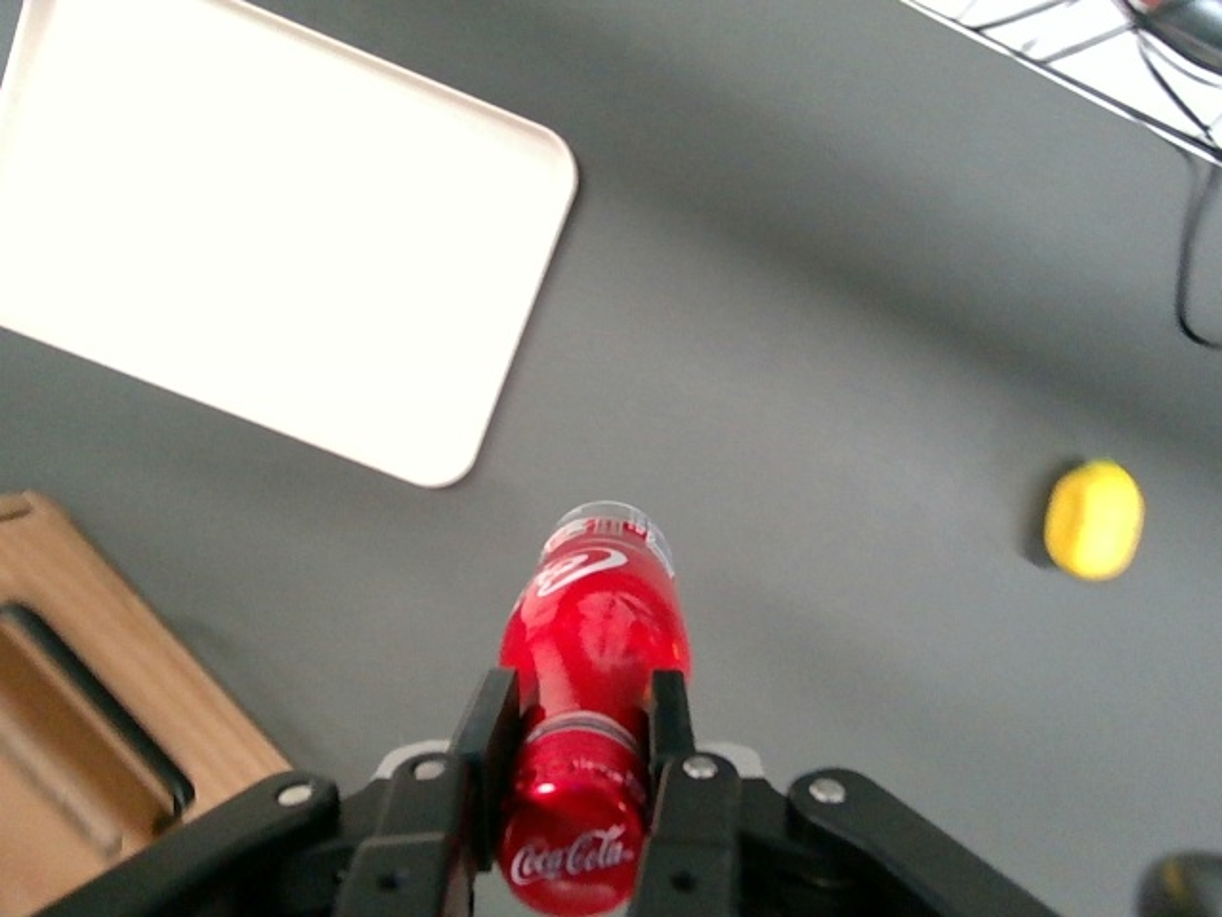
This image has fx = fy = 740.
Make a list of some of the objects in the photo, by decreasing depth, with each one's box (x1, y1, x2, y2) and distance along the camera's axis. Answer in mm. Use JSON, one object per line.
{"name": "yellow block", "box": [1044, 460, 1144, 581], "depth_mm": 528}
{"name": "white tray", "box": [0, 0, 577, 487], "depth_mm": 507}
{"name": "wooden box", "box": [0, 493, 290, 917], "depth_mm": 443}

